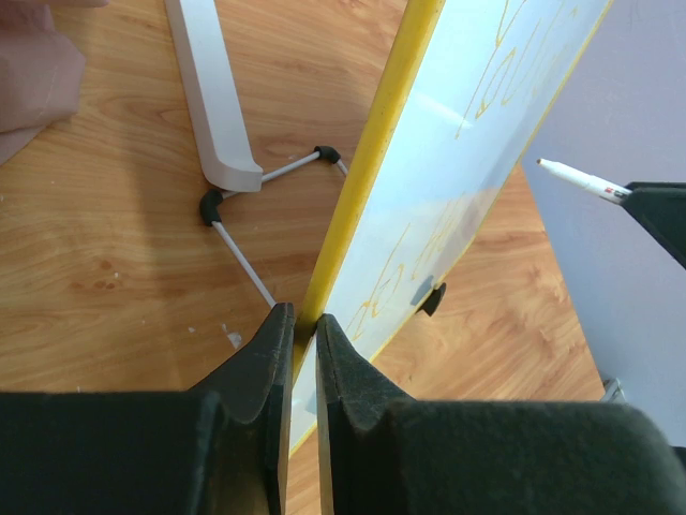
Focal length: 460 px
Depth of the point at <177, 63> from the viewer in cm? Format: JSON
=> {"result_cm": 30.7}
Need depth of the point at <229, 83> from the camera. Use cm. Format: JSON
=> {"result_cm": 31.8}
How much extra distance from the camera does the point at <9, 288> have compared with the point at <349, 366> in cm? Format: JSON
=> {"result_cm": 10.1}
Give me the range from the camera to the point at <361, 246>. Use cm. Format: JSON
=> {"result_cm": 13.8}
